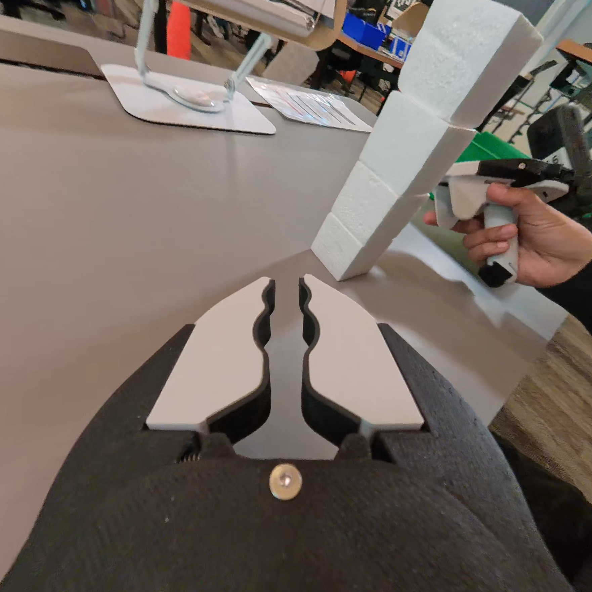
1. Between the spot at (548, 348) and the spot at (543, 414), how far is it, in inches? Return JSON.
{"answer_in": 22.4}
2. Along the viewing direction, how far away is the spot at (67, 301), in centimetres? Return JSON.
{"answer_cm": 16.7}
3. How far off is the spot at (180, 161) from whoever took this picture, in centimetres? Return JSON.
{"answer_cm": 30.9}
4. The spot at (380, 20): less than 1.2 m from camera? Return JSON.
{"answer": false}
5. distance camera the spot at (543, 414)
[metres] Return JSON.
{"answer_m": 1.301}
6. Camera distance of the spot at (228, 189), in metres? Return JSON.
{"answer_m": 0.306}
